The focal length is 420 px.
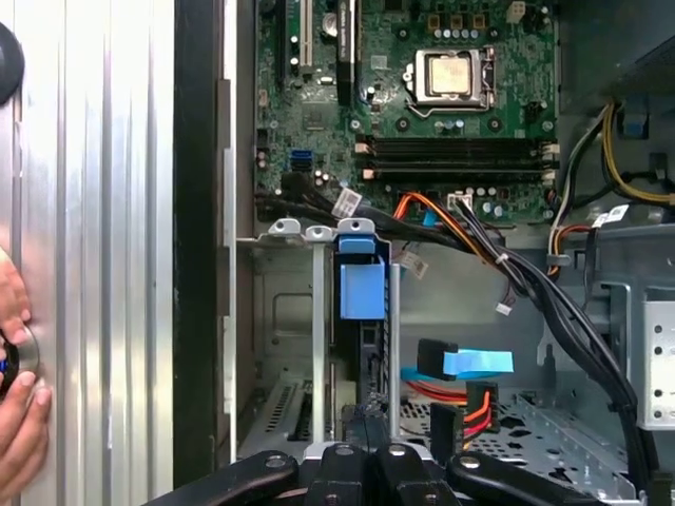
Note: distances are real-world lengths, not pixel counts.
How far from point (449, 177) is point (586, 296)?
126 mm

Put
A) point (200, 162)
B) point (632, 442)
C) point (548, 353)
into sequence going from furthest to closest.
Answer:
point (548, 353)
point (632, 442)
point (200, 162)

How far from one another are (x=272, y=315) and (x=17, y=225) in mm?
238

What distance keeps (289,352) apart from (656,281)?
25.8 centimetres

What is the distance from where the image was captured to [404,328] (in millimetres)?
356

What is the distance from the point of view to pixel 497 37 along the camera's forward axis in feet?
1.107

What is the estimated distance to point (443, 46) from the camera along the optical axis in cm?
33.8

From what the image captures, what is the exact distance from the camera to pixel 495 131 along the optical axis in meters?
0.337

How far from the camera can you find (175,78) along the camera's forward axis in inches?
7.21

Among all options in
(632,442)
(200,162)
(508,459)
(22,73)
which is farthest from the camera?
(22,73)

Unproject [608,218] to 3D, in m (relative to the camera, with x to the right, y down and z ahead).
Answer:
(0.176, -0.026, 0.268)

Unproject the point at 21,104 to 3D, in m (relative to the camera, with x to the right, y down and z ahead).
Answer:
(-0.274, -0.135, 0.360)

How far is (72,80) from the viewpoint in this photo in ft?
1.180

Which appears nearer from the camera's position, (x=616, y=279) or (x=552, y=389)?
(x=616, y=279)

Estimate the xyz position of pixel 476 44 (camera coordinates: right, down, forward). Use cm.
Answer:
(11.4, -17.5, 33.8)

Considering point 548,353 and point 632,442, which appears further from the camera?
point 548,353

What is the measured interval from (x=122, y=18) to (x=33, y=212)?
187mm

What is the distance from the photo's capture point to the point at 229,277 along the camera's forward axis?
0.622ft

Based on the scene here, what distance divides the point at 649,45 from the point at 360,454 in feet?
0.941

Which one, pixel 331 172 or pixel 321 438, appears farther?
pixel 331 172

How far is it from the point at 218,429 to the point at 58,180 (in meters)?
0.294

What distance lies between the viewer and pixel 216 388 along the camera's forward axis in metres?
0.186

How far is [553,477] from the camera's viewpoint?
9.18 inches
